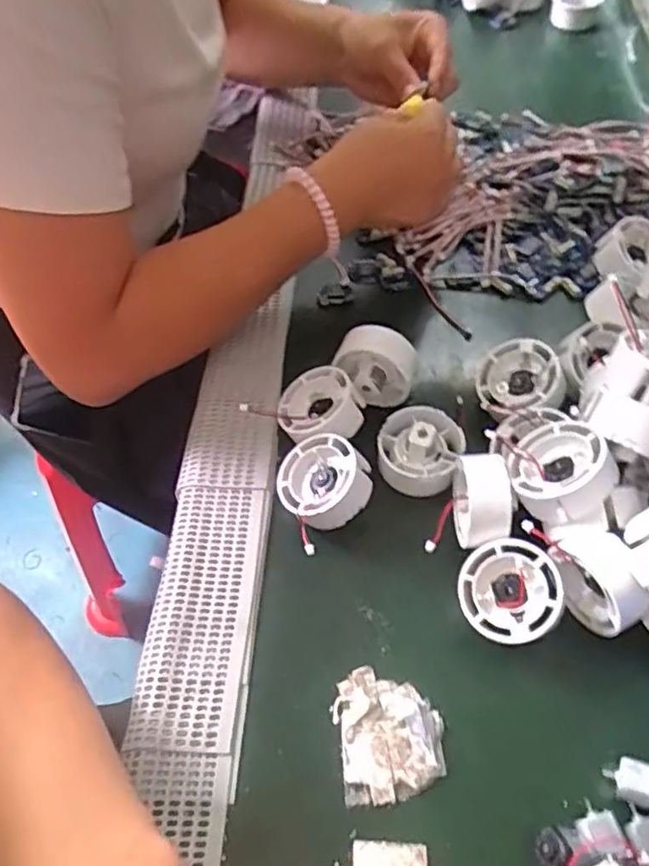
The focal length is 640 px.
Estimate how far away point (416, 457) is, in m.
0.400
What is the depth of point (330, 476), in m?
0.386
